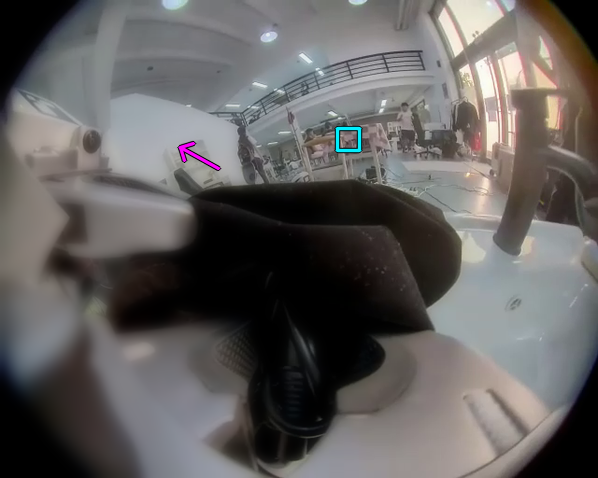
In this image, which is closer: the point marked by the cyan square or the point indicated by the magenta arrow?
the point marked by the cyan square
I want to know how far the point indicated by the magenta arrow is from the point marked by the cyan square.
approximately 343cm
